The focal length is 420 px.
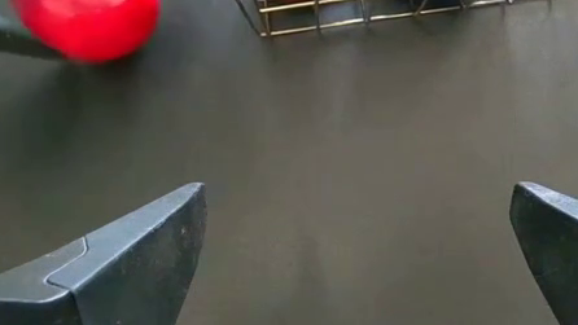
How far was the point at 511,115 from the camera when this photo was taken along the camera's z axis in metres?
0.22

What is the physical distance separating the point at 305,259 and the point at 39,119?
0.17 meters

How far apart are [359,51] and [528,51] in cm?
9.8

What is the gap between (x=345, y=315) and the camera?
7.85 inches

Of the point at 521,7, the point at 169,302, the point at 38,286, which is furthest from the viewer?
the point at 521,7

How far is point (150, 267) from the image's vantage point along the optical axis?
3.26 inches

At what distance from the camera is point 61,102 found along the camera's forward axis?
25.4cm

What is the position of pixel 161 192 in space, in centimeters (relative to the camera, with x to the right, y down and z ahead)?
(-6.6, 1.5, 23.0)

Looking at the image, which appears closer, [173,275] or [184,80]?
[173,275]

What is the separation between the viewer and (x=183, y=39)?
0.845 feet

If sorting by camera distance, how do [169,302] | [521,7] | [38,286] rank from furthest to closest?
[521,7] > [169,302] > [38,286]

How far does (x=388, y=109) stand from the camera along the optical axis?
22.8 cm

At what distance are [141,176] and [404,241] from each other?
0.14 metres

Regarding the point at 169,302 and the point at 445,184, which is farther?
the point at 445,184

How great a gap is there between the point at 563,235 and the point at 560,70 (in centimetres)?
18.2

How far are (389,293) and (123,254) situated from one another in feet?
0.50

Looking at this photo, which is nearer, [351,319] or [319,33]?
[351,319]

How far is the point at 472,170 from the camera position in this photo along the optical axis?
211 mm

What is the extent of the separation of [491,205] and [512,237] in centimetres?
1.8

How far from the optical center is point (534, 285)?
0.628 feet

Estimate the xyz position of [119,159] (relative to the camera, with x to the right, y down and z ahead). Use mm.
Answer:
(-90, -2, 238)

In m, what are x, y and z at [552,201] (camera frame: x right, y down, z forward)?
(0.059, 0.009, 0.089)

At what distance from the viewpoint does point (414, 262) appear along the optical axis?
202 millimetres
